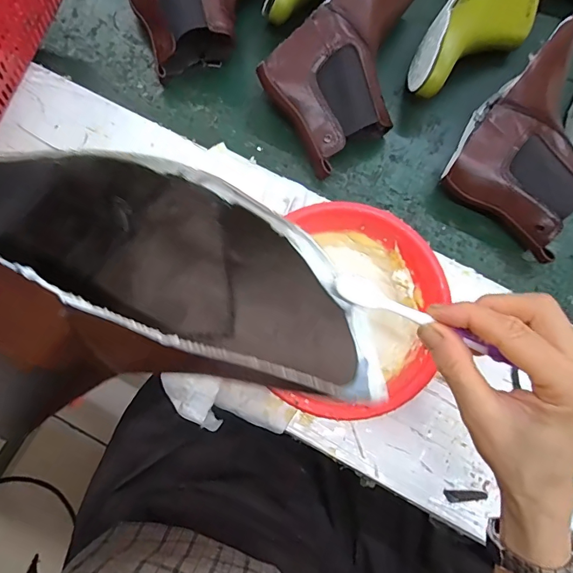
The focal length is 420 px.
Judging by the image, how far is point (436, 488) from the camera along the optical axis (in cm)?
42.8

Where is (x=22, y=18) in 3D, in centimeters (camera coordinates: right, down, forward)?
(-28.8, -29.3, 44.9)

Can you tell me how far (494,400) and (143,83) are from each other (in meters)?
0.54

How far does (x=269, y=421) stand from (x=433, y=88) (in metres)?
0.42

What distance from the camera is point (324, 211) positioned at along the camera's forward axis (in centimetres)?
39.9

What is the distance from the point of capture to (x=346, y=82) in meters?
0.49

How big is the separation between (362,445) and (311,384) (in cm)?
28.3

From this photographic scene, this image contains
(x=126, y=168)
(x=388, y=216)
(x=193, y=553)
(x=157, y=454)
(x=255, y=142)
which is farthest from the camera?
(x=255, y=142)

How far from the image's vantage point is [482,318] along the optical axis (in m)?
0.26

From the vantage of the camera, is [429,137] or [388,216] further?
[429,137]

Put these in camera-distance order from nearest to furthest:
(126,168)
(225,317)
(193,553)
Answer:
(126,168) < (225,317) < (193,553)

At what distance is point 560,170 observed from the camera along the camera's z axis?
472mm

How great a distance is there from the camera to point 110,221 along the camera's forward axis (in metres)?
0.24

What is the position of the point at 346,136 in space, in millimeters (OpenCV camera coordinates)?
(71, -178, 503)

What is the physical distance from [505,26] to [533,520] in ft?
1.87

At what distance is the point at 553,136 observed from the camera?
485mm

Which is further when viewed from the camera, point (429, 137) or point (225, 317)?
point (429, 137)

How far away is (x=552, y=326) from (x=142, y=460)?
404mm

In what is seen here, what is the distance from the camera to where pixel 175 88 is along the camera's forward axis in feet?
1.78

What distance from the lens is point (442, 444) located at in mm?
434

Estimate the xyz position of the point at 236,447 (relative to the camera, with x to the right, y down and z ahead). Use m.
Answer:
(-0.057, 0.183, 0.484)

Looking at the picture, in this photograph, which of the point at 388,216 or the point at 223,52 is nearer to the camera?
the point at 388,216

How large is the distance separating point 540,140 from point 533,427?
1.171 ft
